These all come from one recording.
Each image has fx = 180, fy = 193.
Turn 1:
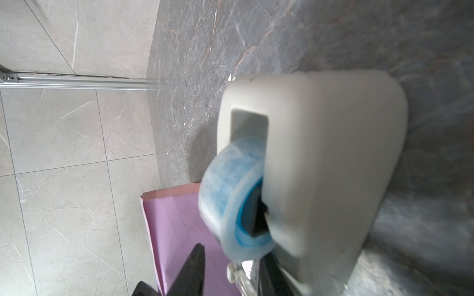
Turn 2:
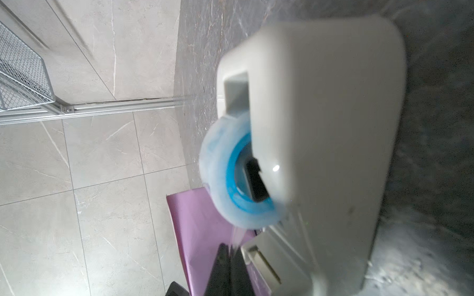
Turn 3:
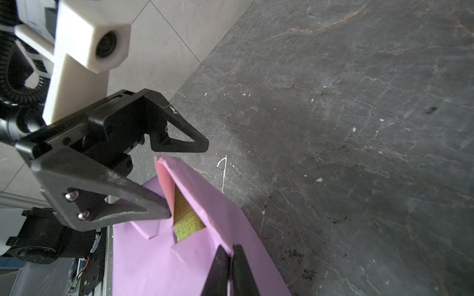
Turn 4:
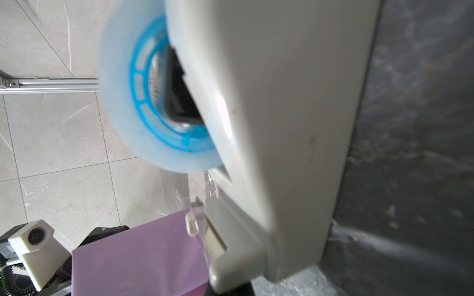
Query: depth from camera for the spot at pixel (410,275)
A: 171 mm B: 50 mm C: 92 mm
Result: B
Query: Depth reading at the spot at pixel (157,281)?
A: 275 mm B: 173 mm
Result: B
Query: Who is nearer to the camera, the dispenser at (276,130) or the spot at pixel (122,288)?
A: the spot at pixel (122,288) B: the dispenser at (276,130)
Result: B
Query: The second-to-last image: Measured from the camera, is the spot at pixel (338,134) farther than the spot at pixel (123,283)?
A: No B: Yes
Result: B
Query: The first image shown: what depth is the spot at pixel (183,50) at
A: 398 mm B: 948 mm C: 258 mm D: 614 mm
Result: C
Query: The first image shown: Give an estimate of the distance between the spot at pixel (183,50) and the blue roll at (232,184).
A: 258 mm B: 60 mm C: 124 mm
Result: A
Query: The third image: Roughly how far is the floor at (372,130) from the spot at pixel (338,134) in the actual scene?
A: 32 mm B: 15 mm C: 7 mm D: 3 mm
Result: A
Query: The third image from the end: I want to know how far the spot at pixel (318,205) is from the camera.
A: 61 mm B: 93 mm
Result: A
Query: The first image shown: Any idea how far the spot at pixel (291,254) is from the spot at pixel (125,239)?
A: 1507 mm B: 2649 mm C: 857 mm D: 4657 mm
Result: C
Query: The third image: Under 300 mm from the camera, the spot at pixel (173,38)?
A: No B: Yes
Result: A
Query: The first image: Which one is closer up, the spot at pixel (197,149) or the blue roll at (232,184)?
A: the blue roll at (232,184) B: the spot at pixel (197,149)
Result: A
